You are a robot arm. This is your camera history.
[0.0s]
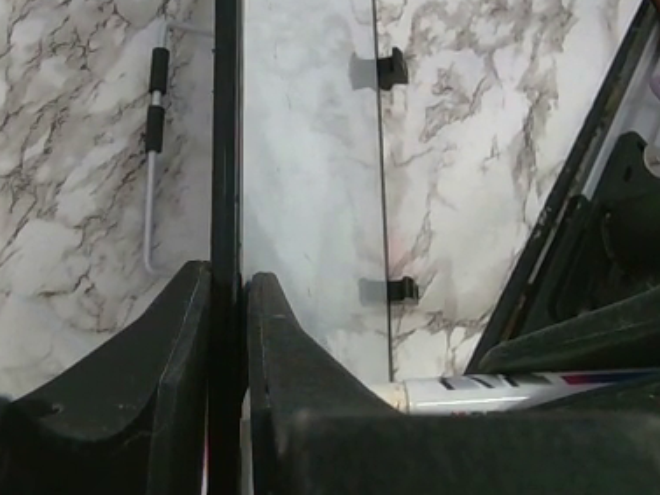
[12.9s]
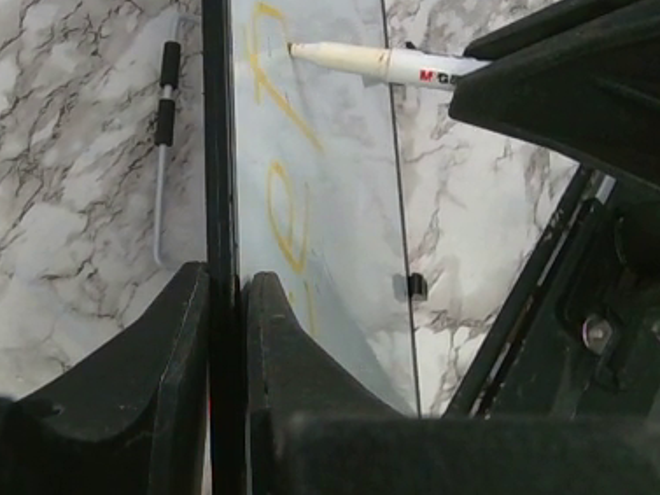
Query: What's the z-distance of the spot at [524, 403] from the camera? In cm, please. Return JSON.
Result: {"estimate_cm": 49.7}
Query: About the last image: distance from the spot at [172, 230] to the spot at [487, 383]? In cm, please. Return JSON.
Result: {"estimate_cm": 24.3}
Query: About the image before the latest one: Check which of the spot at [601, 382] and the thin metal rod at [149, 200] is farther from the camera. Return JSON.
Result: {"estimate": "thin metal rod at [149, 200]"}
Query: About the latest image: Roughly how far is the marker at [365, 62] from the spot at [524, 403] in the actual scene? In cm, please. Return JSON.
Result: {"estimate_cm": 35.8}
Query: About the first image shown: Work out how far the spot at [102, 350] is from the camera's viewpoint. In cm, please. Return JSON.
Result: {"estimate_cm": 9.5}
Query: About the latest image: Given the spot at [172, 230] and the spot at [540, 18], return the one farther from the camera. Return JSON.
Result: {"estimate": "spot at [172, 230]"}
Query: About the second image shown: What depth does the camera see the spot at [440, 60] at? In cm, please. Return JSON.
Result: {"estimate_cm": 19.4}
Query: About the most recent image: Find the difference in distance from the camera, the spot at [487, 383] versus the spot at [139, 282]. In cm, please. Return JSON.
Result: {"estimate_cm": 11.9}
